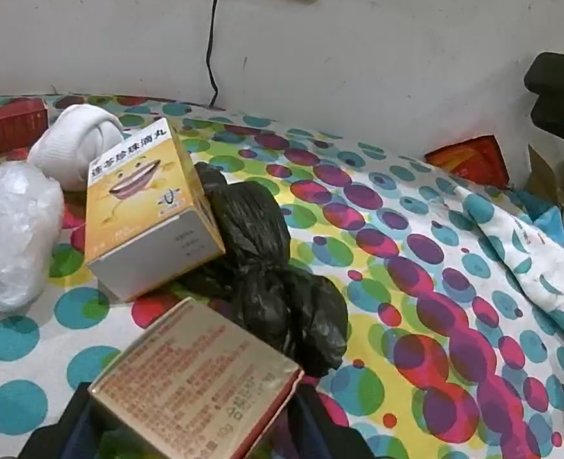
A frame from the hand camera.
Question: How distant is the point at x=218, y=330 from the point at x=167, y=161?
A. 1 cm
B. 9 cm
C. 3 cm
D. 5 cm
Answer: B

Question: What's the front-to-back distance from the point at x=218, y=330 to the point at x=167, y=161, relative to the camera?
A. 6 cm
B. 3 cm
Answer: A

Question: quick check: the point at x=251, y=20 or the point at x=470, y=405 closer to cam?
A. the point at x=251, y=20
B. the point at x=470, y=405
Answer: B

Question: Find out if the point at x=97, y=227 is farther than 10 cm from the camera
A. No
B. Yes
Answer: B

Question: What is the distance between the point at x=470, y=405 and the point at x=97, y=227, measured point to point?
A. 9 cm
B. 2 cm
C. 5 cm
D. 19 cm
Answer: D

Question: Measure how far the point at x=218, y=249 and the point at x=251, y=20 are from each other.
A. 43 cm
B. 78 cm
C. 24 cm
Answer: C

